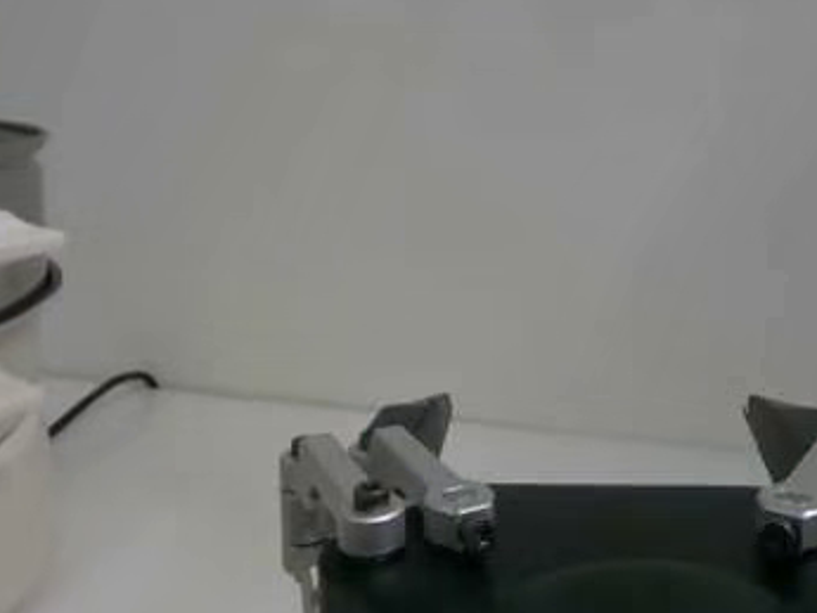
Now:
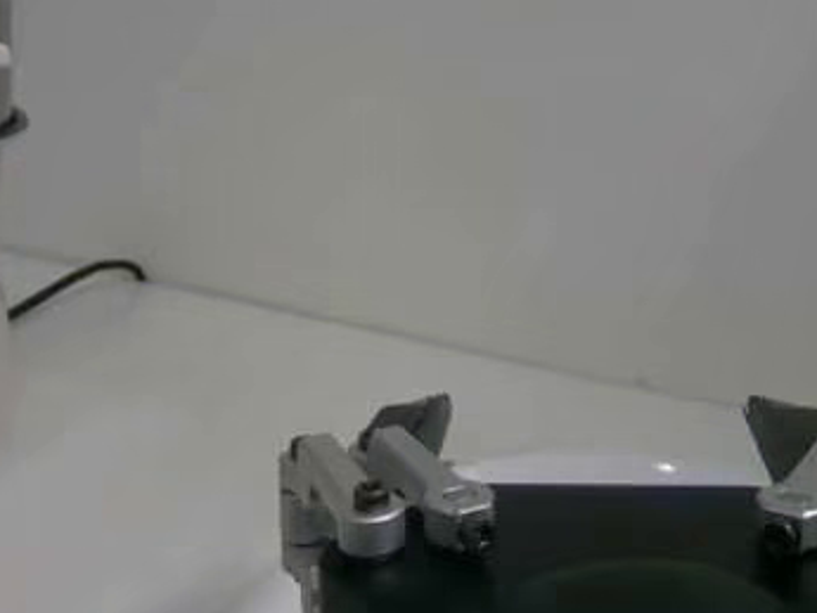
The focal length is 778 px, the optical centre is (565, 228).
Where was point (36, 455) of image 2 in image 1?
[90, 575]
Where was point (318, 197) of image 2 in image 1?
[318, 296]
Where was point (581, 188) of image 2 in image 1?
[561, 265]
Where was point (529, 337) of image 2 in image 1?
[526, 406]
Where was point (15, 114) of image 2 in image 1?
[50, 267]
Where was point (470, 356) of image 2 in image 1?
[473, 430]
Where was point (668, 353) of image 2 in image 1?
[657, 409]
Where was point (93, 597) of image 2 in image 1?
out of view
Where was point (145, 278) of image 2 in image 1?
[157, 385]
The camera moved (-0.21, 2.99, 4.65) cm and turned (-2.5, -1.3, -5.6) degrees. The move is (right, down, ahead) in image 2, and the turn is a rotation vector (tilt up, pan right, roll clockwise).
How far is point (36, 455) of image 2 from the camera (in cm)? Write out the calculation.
Same point in image 1: (90, 575)
Lens distortion: small
Corrected for the turn = (90, 575) rotated by (2.5, 1.3, 5.6) degrees = (93, 485)
Disparity in x = 93 − 36 = 57 px
Pixels from centre = 93 − 565 = -472 px
Depth = (focal length × move right − pixels from centre × move ahead) ÷ disparity = (778 × (-0.21) − (-472) × 4.65) ÷ 57 = (-163.38 − (-2194.8)) ÷ 57 = 2031.42 ÷ 57 = 35.6 cm
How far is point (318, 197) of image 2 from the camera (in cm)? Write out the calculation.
Same point in image 1: (318, 296)
Lens distortion: small
Corrected for the turn = (318, 296) rotated by (2.5, 1.3, 5.6) degrees = (334, 238)
Disparity in y = 238 − 197 = 41 px
Pixels from centre = 238 − 228 = 10 px
Depth = (focal length × move down − pixels from centre × move ahead) ÷ disparity = (778 × 2.99 − 10 × 4.65) ÷ 41 = (2326.22 − 46.5) ÷ 41 = 2279.72 ÷ 41 = 55.6 cm
